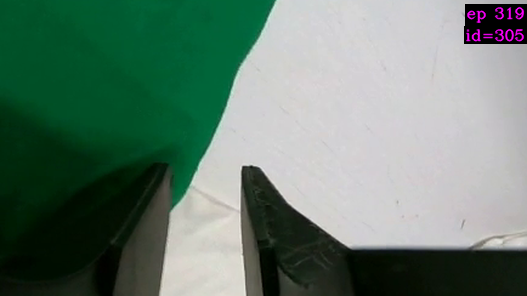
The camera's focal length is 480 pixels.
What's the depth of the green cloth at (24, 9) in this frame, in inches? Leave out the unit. 5.4
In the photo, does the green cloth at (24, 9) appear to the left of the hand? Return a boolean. True
